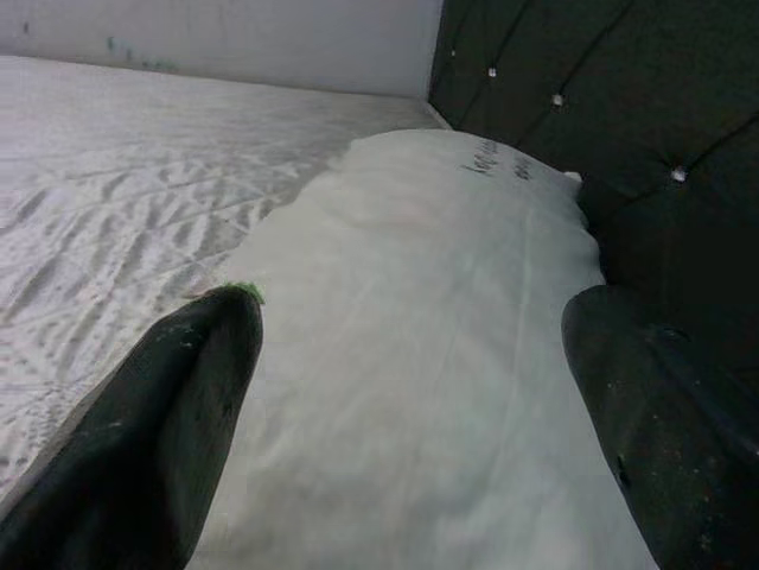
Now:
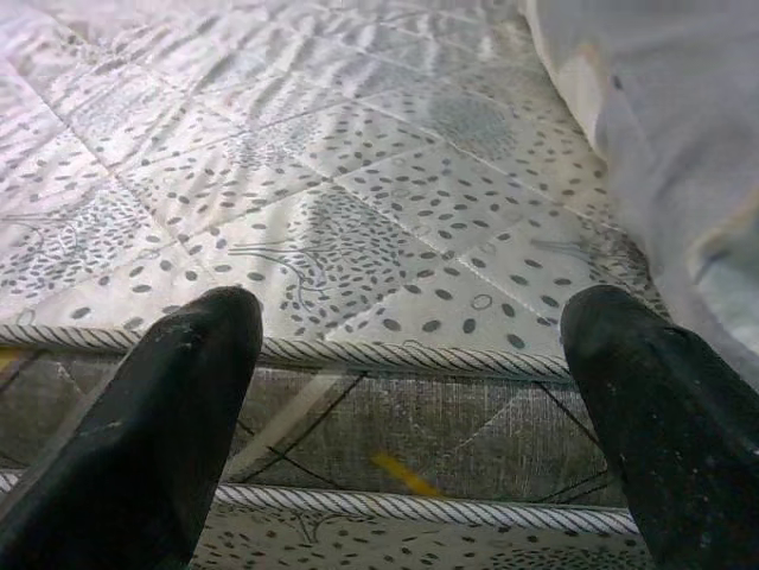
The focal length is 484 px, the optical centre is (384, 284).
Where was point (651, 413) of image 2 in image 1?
on the gripper
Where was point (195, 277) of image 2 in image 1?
out of view
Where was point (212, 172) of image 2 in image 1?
[9, 463]
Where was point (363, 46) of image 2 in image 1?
[191, 252]
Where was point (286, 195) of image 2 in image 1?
hidden
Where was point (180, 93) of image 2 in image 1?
out of view
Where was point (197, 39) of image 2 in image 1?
[17, 233]
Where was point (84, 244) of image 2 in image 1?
out of view
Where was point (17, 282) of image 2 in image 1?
out of view
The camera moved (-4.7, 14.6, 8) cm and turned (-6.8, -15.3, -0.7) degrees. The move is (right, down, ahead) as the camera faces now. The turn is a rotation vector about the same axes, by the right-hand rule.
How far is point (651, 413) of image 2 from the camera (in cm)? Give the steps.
Match in image 1: it moves with the camera, so can't triangulate
Depth by eye ≈ 6.9 cm
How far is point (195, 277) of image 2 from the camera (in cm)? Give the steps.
Match in image 1: out of view, so can't triangulate
Depth by eye ≈ 23.0 cm
